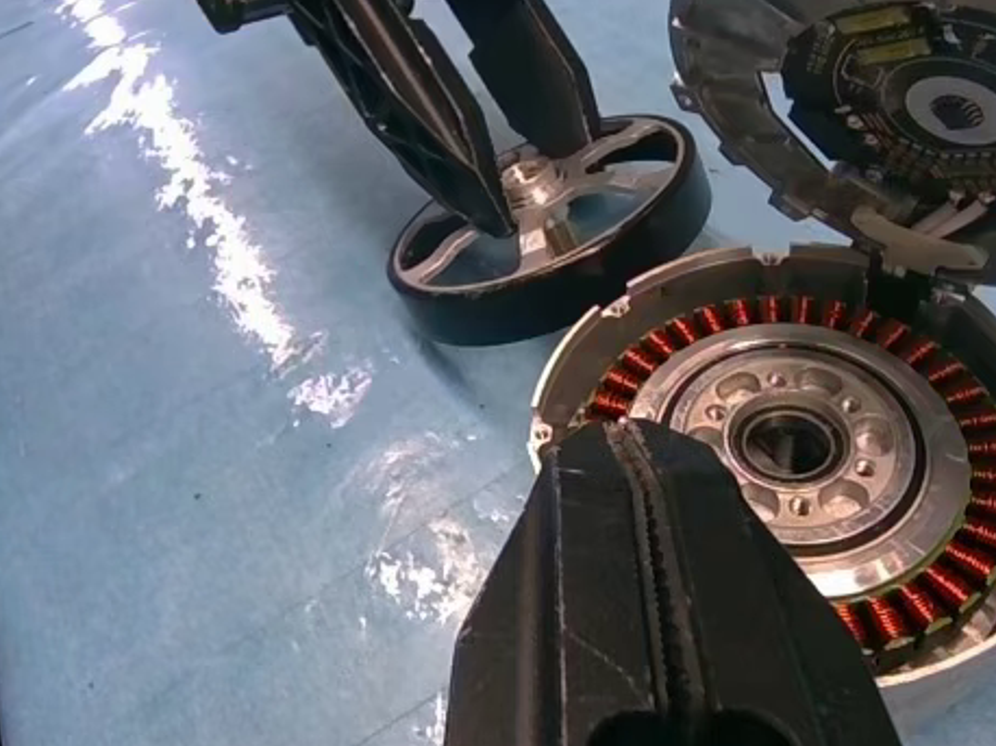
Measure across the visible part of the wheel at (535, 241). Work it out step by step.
Real size ≈ 8.2 cm
Edge pixels: (416, 318), (693, 142)
Apparent size = √((693 - 416)² + (318 - 142)²) = 328 px
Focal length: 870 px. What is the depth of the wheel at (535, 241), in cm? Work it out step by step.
Depth = focal length × real size / apparent size = 870 × 8.2 / 328 = 21.7 cm
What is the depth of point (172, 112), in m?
0.344
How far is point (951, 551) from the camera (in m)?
0.147
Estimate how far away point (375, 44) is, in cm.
19.6
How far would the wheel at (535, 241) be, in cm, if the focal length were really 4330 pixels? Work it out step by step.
Depth = focal length × real size / apparent size = 4330 × 8.2 / 328 = 108.2 cm
